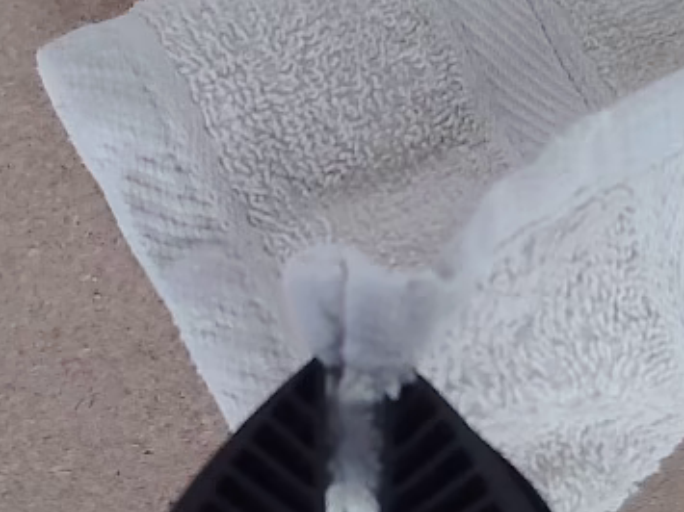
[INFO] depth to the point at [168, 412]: 21.4 cm
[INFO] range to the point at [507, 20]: 19.2 cm
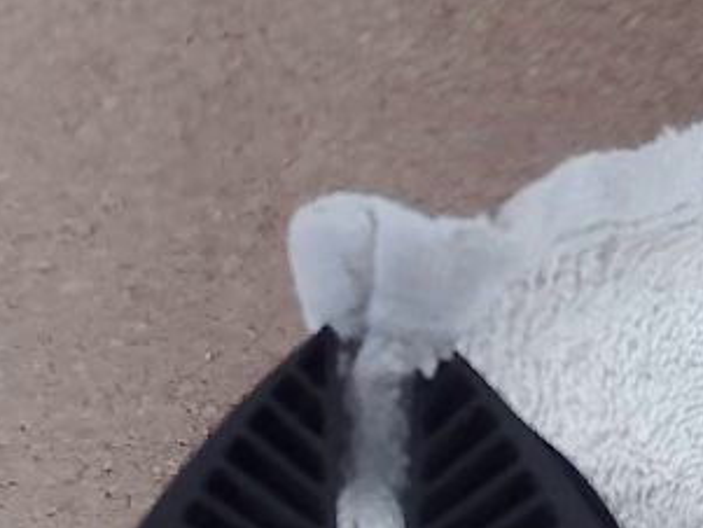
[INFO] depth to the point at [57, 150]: 17.5 cm
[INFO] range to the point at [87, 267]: 17.7 cm
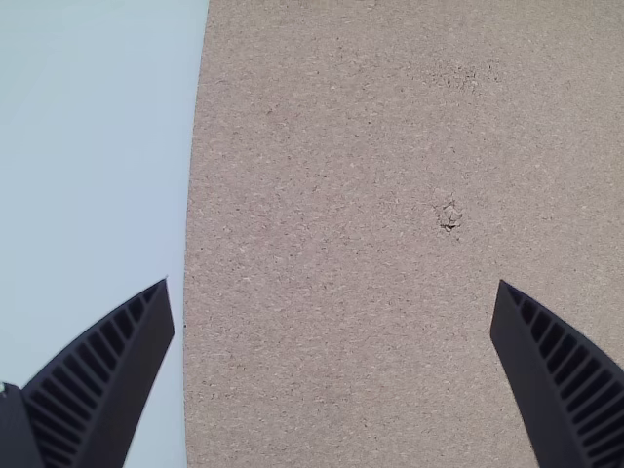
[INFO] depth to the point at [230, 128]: 24.4 cm
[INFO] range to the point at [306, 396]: 23.7 cm
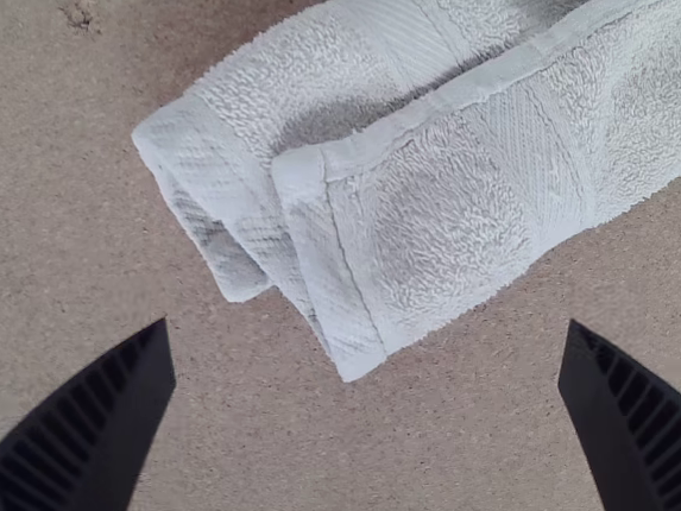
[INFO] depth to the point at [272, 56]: 16.3 cm
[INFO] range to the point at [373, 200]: 15.9 cm
